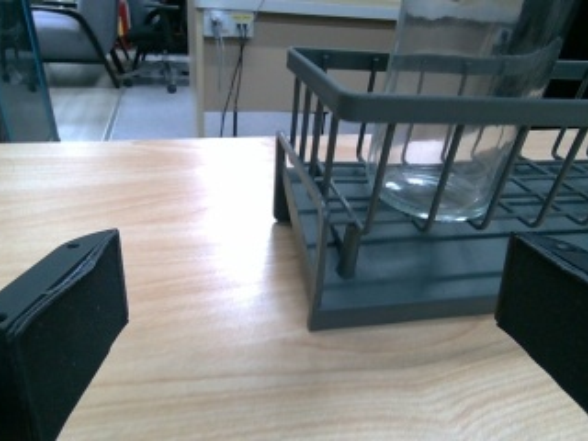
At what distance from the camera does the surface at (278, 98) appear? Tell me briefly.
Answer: From the lens, the surface at (278, 98) is about 1492 millimetres away.
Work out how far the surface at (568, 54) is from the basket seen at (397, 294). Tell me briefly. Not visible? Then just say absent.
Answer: distance from the surface at (568, 54) to the basket seen at (397, 294) is roughly 1415 millimetres
